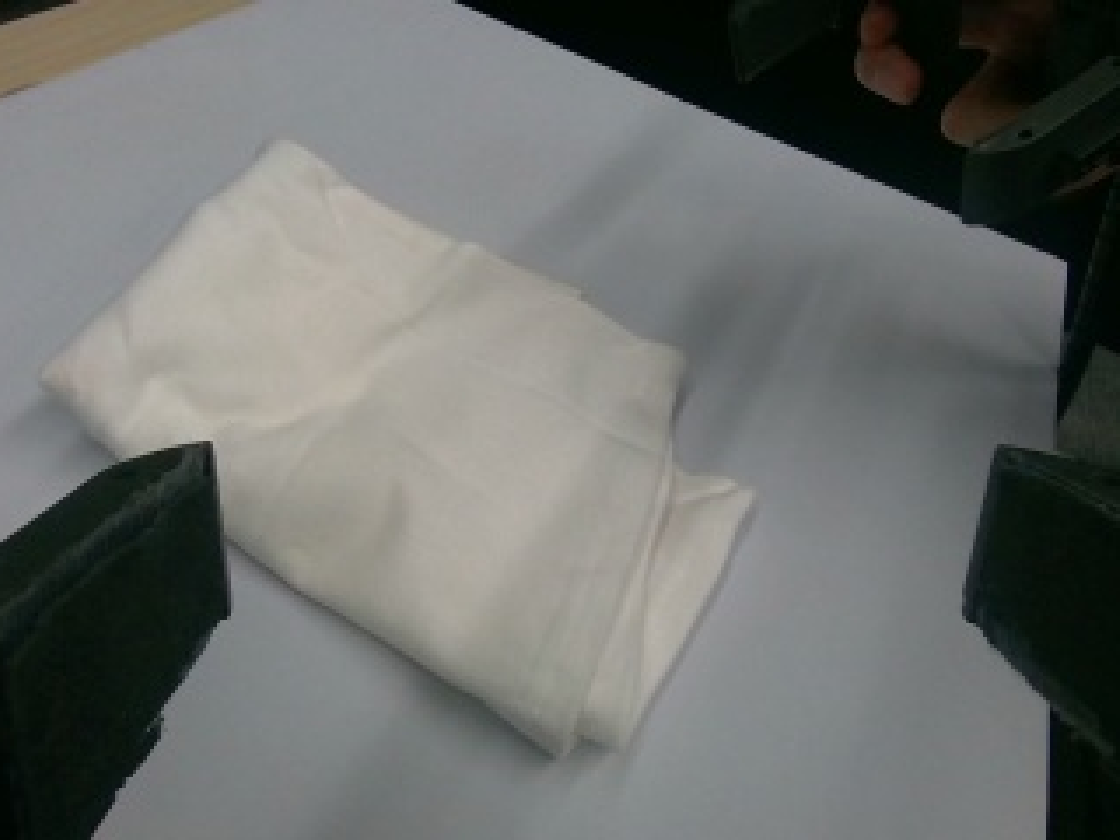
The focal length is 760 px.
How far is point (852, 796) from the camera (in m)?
0.22
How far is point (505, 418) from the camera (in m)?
0.26
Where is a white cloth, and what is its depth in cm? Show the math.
Position in the image: (428, 407)
Opposite edges: (157, 260), (699, 608)
Size in the image = sqrt((699 - 157)**2 + (608 - 260)**2) = 644 px
True size ~ 21.0 cm
Depth = focal length * true size / size in the image = 760 * 21.0 / 644 = 24.8 cm
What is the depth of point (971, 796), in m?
0.23
